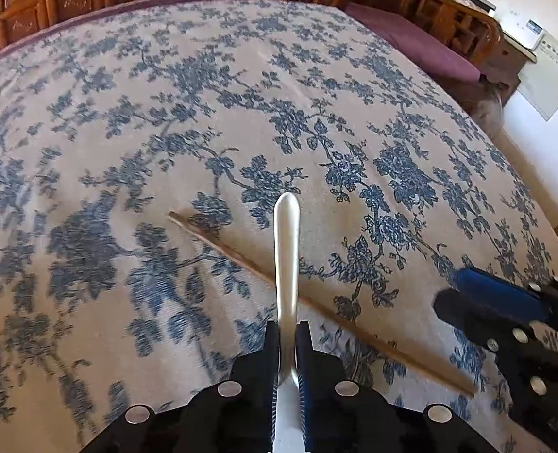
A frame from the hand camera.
(1) Between point [270, 181] and point [70, 241], how far is it? Give it in centimeters. Number only.
Solution: 13.1
(2) From point [525, 295], how far is point [321, 362]? Give it in centimeters. Number only.
Solution: 11.9
(3) Which object lies further away from the lens, point [321, 362] or point [525, 295]?
Solution: point [525, 295]
(4) Is point [395, 340] at a shallower depth than point [270, 181]?
Solution: yep
(5) Distance of point [501, 127] from the lens? Give it in centimeters. Number only.
Solution: 126.6
